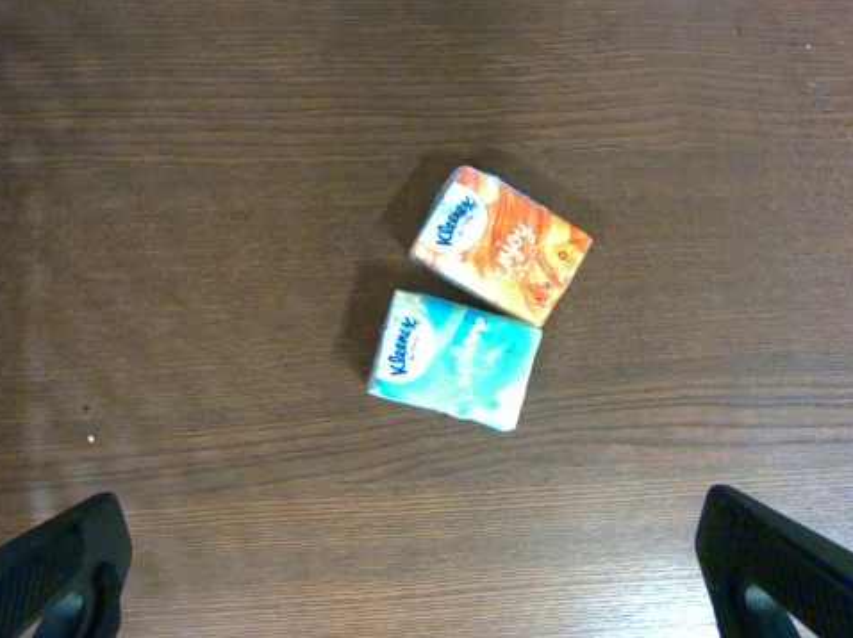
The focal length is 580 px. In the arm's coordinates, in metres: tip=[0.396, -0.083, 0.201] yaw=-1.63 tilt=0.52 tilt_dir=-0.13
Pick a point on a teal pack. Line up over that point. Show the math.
Teal pack: pixel (457, 351)
Where the gripper would land: (398, 407)
Offset right in the image ≈ 0.027 m
Offset up in the image ≈ 0.029 m
Image right, in the arm's axes = (cos(yaw), sin(yaw)) = (cos(-1.63), sin(-1.63)) = (-0.059, -0.998)
Image up, in the arm's axes = (-sin(yaw), cos(yaw)) = (0.998, -0.059)
Move = offset right · image right + offset up · image up = 0.027 · (-0.059, -0.998) + 0.029 · (0.998, -0.059) = (0.027, -0.029) m
Goal = tip + move = (0.396, -0.083) + (0.027, -0.029) = (0.423, -0.112) m
Length of the move = √(0.027² + (-0.029)²) = 0.040 m
Lined up before moving (within 0.02 m)? 0.040 ≥ 0.02, so no
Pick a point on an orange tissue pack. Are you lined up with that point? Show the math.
Orange tissue pack: pixel (505, 248)
Where the gripper would land: (398, 407)
Offset right in the image ≈ 0.051 m
Offset up in the image ≈ 0.079 m
Image right, in the arm's axes = (cos(yaw), sin(yaw)) = (cos(-1.63), sin(-1.63)) = (-0.059, -0.998)
Image up, in the arm's axes = (-sin(yaw), cos(yaw)) = (0.998, -0.059)
Move = offset right · image right + offset up · image up = 0.051 · (-0.059, -0.998) + 0.079 · (0.998, -0.059) = (0.076, -0.056) m
Goal = tip + move = (0.396, -0.083) + (0.076, -0.056) = (0.472, -0.139) m
Length of the move = √(0.076² + (-0.056)²) = 0.094 m
Lined up (within 0.02 m)? 0.094 ≥ 0.02, so no
